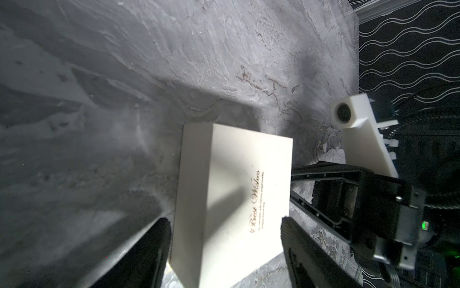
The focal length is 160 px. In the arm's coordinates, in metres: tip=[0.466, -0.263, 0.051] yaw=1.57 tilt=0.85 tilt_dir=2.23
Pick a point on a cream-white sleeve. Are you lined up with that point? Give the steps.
Cream-white sleeve: at (236, 187)
Where the gripper would land if lowered straight down: (224, 226)
Offset right in the picture ≈ 0.009 m
Offset up in the picture ≈ 0.020 m
Picture right, in the arm's axes = (cos(yaw), sin(yaw)) = (cos(1.57), sin(1.57)) = (0.001, 1.000)
Picture up, in the arm's axes = (-sin(yaw), cos(yaw)) = (-1.000, 0.001)
Move = offset right * picture right + offset up * picture up = 0.009 * (0.001, 1.000) + 0.020 * (-1.000, 0.001) = (-0.020, 0.009) m
New position = tip + move = (0.466, -0.263) + (-0.020, 0.009) = (0.446, -0.254) m
Distance to move = sqrt((-0.020)^2 + 0.009^2) = 0.022 m
Lined up (within 0.02 m)? 0.022 >= 0.02, so no
